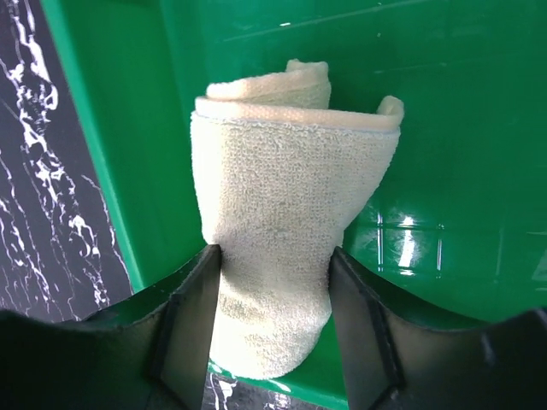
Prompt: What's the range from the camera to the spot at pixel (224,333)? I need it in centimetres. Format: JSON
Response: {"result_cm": 15.4}

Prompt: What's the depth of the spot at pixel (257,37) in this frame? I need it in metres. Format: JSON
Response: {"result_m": 0.168}

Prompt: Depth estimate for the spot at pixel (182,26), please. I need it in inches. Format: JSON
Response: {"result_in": 7.3}

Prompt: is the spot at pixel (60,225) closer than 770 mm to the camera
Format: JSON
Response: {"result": true}

